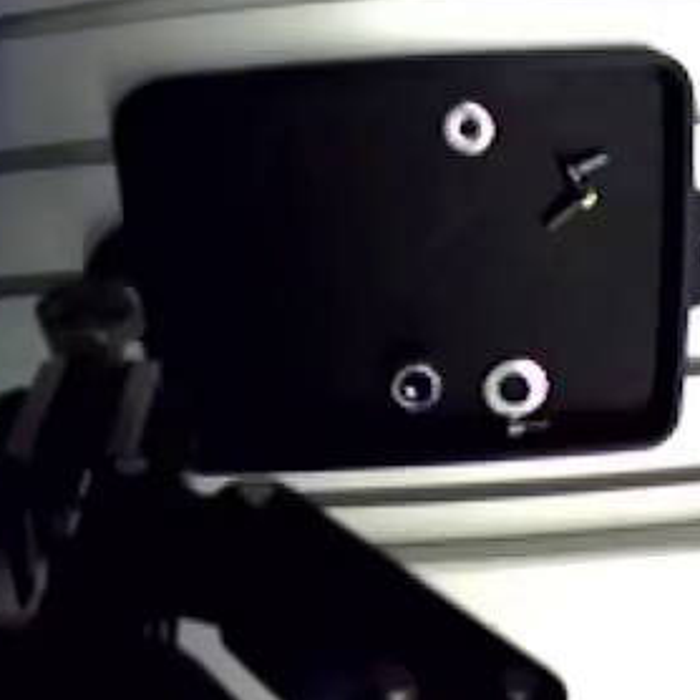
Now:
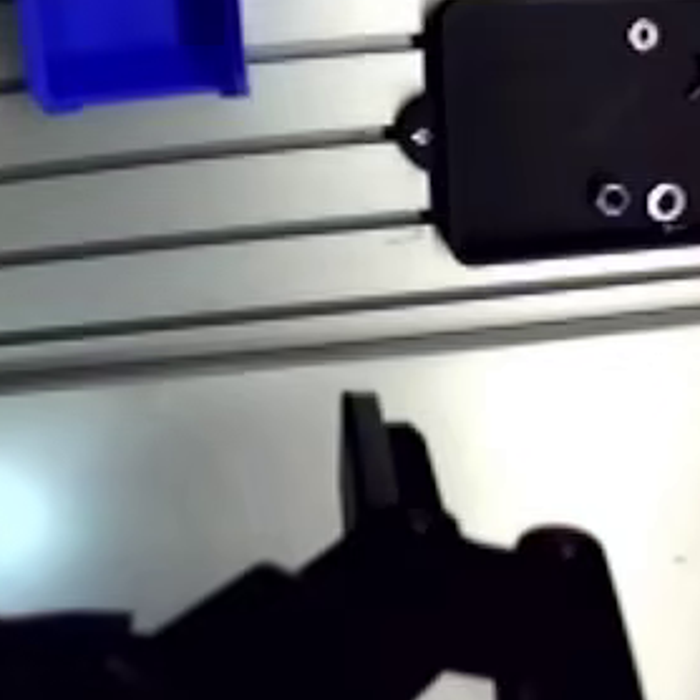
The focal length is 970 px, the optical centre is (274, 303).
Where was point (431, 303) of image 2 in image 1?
hidden
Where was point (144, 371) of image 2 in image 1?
out of view
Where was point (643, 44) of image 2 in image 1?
[470, 142]
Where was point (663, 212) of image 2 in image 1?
[510, 403]
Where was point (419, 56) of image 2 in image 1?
[111, 172]
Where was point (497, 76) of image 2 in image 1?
[225, 200]
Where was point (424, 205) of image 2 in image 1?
hidden
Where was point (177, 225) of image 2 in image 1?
out of view
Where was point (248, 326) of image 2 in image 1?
out of view
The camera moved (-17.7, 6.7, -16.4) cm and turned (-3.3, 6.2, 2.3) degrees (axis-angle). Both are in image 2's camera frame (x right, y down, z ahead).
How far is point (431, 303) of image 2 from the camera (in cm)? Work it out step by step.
In image 1: hidden, so can't triangulate
Depth ≈ 56.4 cm
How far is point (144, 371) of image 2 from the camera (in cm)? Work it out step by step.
In image 1: out of view, so can't triangulate
Depth ≈ 57.0 cm
